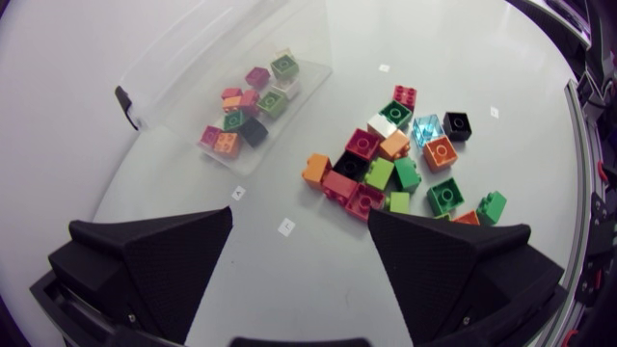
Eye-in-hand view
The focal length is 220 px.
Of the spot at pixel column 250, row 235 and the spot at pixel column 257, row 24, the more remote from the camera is the spot at pixel column 250, row 235.
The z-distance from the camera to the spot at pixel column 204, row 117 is 18.6 cm.
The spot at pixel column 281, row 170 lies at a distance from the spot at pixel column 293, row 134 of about 5.5 cm.
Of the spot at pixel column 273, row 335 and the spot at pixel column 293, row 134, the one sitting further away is the spot at pixel column 293, row 134.
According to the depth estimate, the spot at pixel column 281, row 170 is 28.3 cm from the camera.
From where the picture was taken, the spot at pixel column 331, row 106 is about 30.9 cm away.
